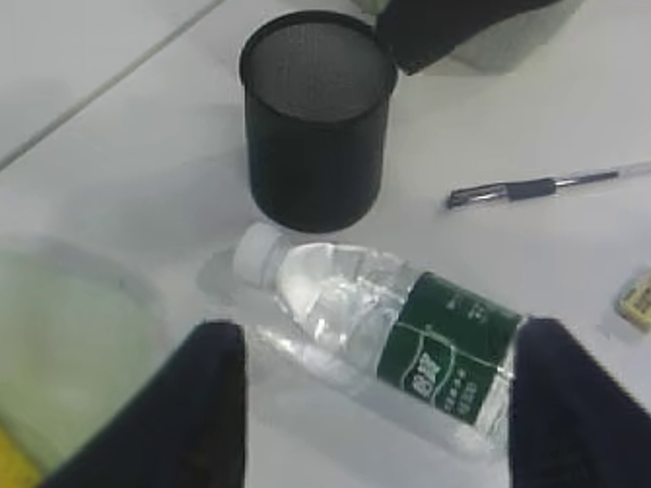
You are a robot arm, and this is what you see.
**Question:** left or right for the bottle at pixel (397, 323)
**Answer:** Pretty sure it's right.

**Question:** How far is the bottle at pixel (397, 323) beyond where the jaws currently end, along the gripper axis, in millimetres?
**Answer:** Estimated 302 millimetres.

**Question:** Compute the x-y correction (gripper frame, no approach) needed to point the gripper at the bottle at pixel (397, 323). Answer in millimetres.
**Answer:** You'd move 13 millimetres to the right and 179 millimetres down.

